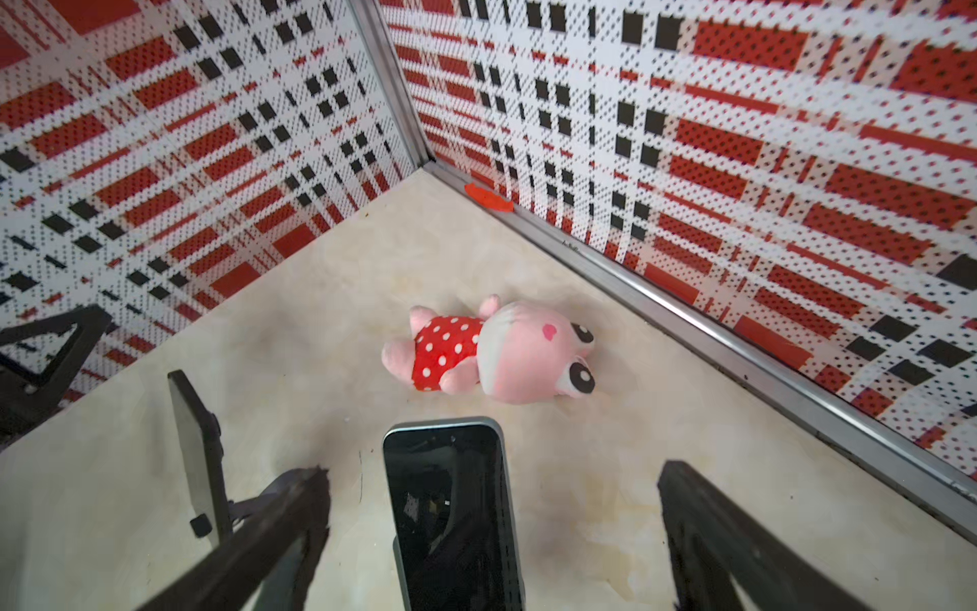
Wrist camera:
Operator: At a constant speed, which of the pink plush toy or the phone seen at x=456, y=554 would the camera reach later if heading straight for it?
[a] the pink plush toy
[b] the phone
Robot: a
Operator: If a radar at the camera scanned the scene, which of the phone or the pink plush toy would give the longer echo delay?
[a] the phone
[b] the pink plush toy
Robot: b
